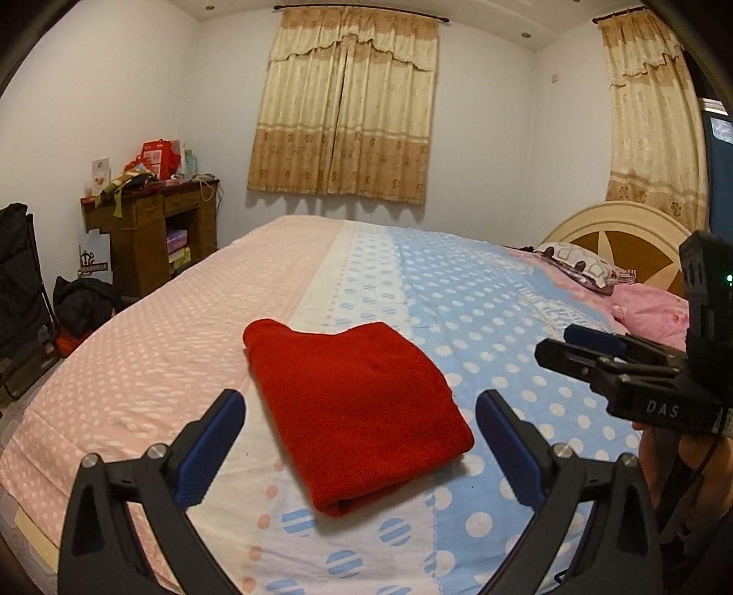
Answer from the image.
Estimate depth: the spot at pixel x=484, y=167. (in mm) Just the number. 2057
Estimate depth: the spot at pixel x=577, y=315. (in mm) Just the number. 667
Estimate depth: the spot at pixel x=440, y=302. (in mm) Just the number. 628
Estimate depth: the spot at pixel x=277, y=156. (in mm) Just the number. 2031
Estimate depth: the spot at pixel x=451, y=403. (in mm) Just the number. 255
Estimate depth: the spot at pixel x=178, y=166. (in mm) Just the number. 1814
